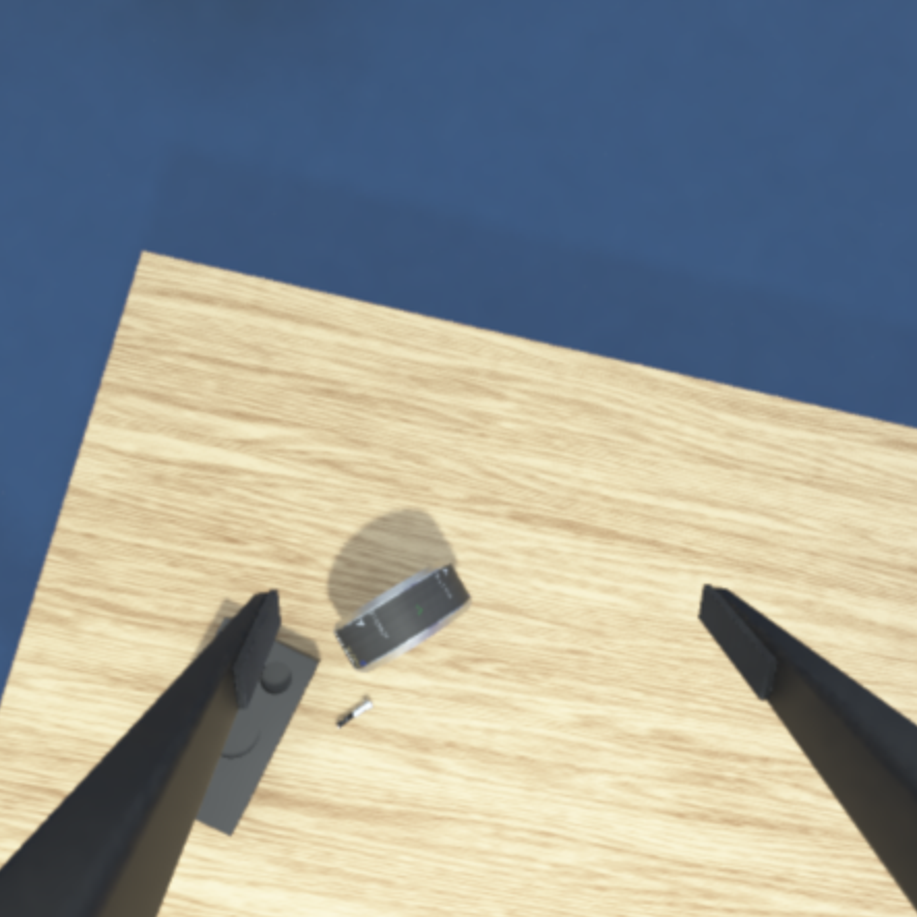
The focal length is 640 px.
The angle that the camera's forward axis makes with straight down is 16°.
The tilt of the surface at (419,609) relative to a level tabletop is 10°.
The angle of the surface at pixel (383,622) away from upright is 72°.
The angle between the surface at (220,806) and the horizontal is 0°.
